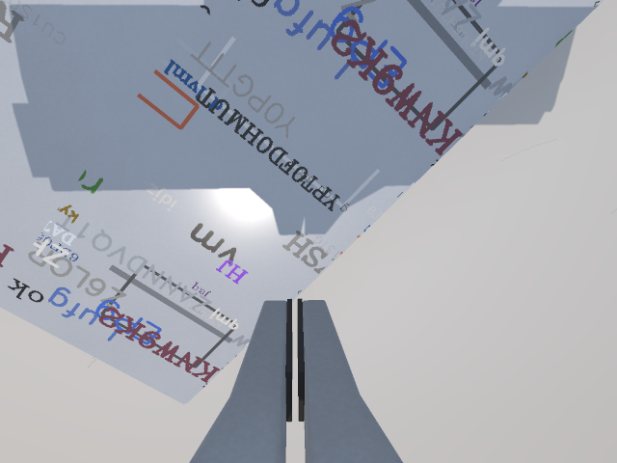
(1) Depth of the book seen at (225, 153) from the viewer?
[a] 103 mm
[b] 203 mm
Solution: a
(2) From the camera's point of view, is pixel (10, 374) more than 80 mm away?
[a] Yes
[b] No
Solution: a
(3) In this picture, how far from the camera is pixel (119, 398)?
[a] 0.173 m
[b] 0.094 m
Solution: a
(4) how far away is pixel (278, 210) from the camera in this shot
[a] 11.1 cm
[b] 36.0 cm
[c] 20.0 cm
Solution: a
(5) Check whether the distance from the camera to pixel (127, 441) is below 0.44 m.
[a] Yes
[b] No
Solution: a
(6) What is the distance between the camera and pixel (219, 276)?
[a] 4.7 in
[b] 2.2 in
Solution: a
